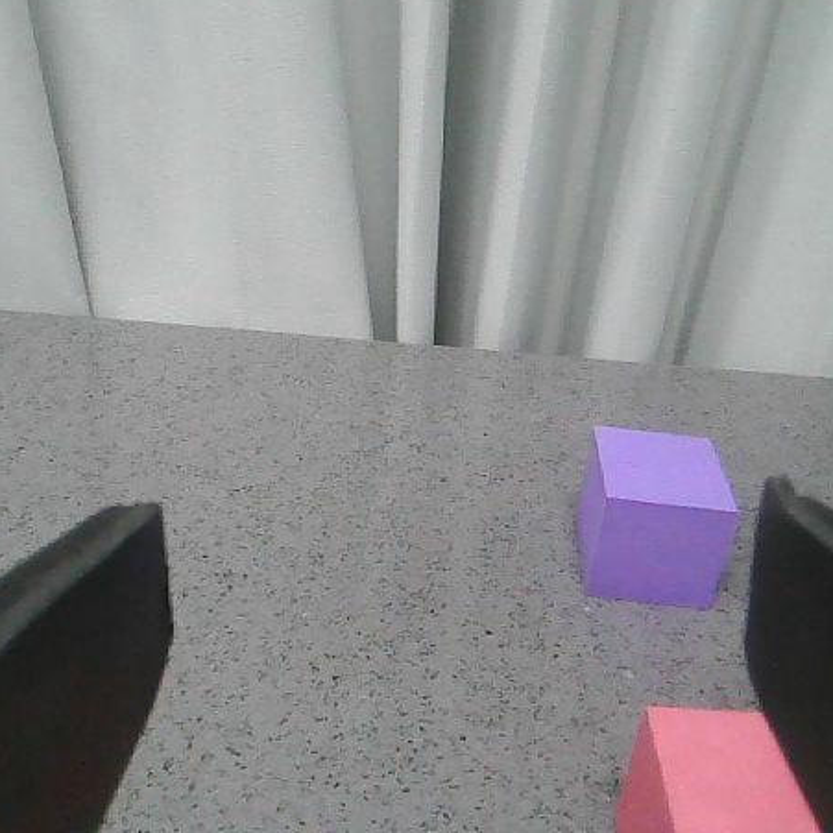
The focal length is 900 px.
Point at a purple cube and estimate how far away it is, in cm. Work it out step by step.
Position in the image: (658, 508)
Endpoints: (648, 600), (666, 435)
Size in the image = √((666 − 648)² + (600 − 435)²) = 166 px
Actual size ≈ 8.2 cm
Distance = focal length × actual size ÷ size in the image = 900 × 8.2 ÷ 166 = 44.5 cm
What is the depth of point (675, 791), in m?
0.284
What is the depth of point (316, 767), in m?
0.346
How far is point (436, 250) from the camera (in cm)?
63.7
